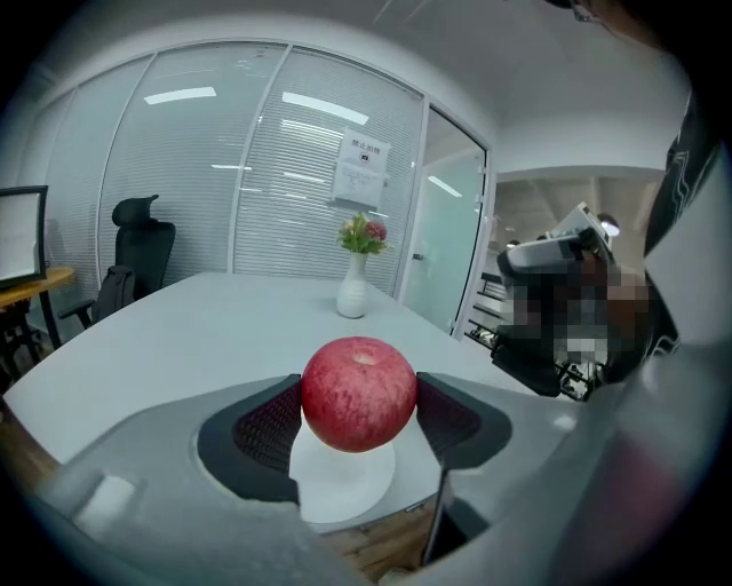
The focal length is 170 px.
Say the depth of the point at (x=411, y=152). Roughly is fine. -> 105 cm
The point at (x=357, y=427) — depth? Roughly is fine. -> 7 cm
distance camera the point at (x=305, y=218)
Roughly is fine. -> 93 cm
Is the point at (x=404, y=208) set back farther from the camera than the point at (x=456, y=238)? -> no
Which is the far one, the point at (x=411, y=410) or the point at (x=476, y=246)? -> the point at (x=476, y=246)
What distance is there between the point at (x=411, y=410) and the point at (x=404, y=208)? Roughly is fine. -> 128 cm
